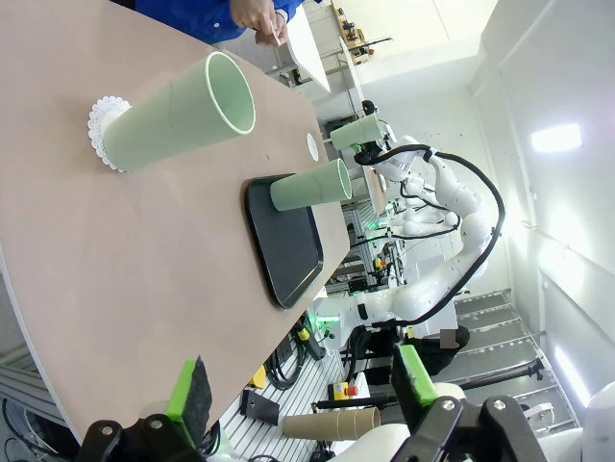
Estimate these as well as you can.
**In the actual world, the spot at pixel (98, 132) is how far from the spot at pixel (465, 265)? Report lengths in meters. Round it.**
1.1

**how much further is the spot at pixel (397, 88) than the spot at pixel (542, 233) from the cam
Report lengths in meters. Round it.**
1.0

**If I'm looking through this camera, how far away is the spot at pixel (526, 287)? Report lengths in meters. Round it.**
4.2

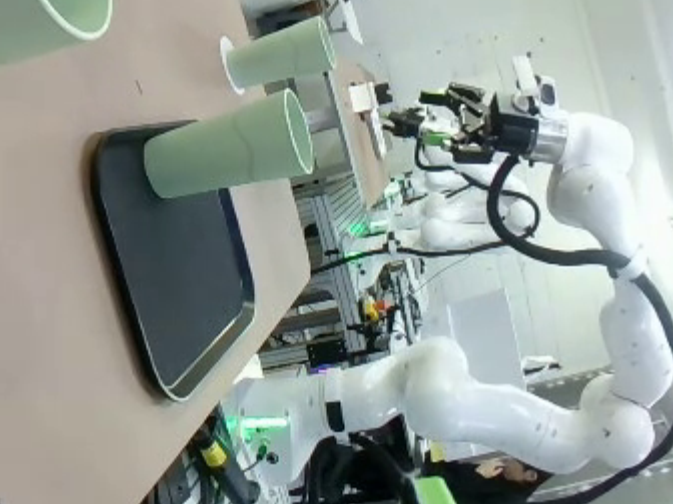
**In the actual world, the spot at pixel (81, 503) is how far from the spot at pixel (103, 251)? Report lengths in meters. Round it.**
0.2

**If I'm looking through this camera, how far away is the spot at pixel (75, 501)? Report lengths in meters. Round it.**
0.5

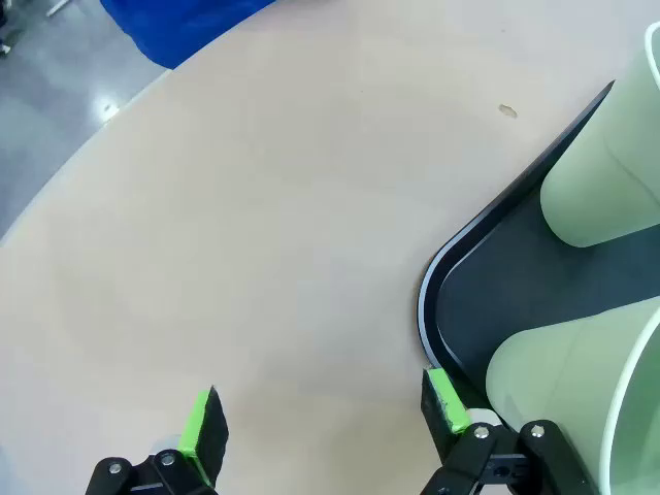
**In the actual world, the spot at pixel (619, 39) is how far from the spot at pixel (429, 179)? Report lengths in meters. Round it.**
0.3

**If I'm looking through this camera, how far away is the spot at pixel (386, 348)? Report lengths in meters. Round it.**
0.2

